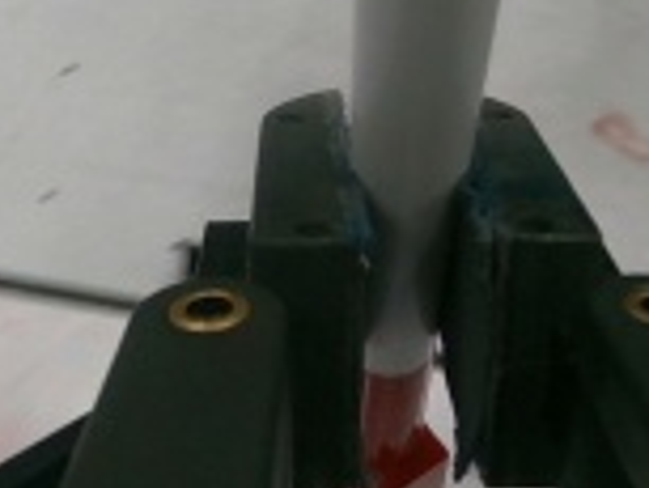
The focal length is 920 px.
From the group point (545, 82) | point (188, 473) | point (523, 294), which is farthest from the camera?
point (545, 82)

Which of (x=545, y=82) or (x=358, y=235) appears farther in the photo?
(x=545, y=82)

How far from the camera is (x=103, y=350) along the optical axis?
0.155m

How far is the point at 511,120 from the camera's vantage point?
0.345 feet

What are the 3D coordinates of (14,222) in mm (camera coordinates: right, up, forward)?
(-59, 4, 177)

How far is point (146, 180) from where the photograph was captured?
0.182 meters

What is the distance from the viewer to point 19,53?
0.208 m

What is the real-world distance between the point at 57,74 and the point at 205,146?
0.137 feet

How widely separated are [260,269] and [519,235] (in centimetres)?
2.3

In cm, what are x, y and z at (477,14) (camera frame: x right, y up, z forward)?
(1.3, 1.9, 7.7)

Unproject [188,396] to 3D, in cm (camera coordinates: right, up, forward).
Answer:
(-1.0, -1.1, 6.6)

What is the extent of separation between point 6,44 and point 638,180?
141mm

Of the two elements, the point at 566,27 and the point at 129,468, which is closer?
the point at 129,468

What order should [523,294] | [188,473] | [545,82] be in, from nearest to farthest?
[188,473] → [523,294] → [545,82]

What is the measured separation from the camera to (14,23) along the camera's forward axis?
0.703 feet

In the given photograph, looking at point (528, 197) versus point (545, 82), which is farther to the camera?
point (545, 82)

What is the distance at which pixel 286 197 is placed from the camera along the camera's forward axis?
3.44 inches

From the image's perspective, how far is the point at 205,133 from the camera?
0.189m

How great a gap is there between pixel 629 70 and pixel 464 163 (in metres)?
0.119

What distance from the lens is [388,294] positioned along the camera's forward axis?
97 mm

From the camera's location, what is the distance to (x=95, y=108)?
0.196 metres

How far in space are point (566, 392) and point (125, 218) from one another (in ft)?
0.368
